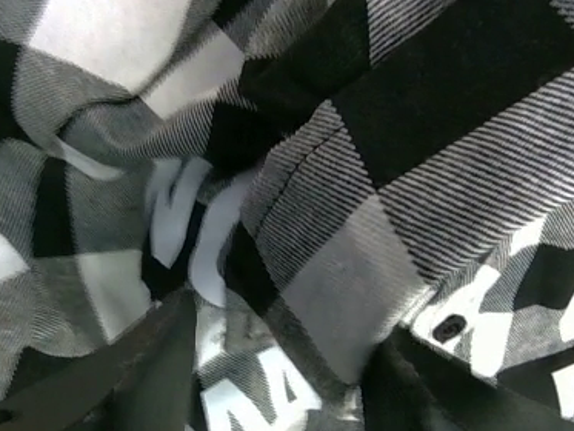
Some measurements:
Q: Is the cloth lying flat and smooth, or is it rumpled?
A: The cloth is rumpled, with several folds and creases.
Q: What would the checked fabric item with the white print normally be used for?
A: It looks like a piece of clothing, so it would normally be worn.
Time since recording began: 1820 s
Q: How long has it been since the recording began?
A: It has been 1820 seconds since the recording began.
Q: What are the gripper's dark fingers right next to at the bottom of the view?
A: The checked fabric
Q: At what distance from the camera does the close shirt at pixel column 411, row 122 appear?
A: It's 12.3 cm away.
